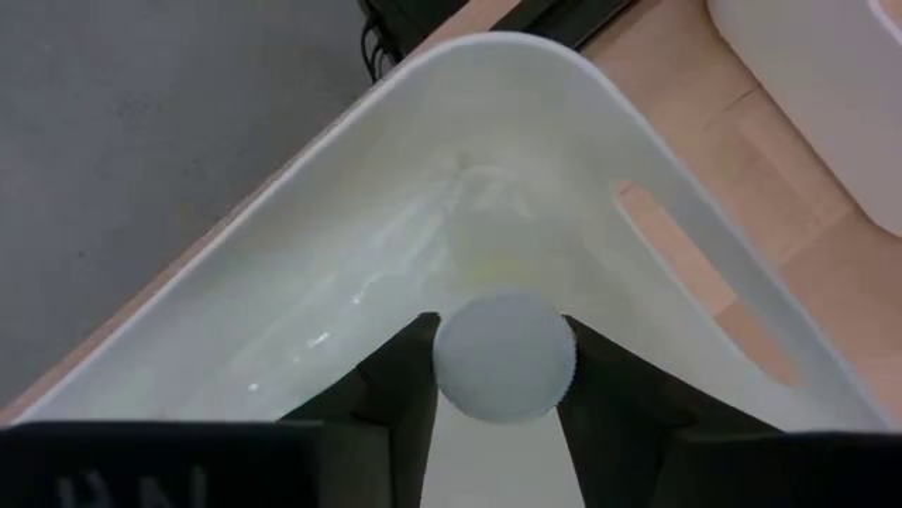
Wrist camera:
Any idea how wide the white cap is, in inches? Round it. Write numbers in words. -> One inch.
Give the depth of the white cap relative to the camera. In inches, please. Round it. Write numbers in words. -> Three inches.
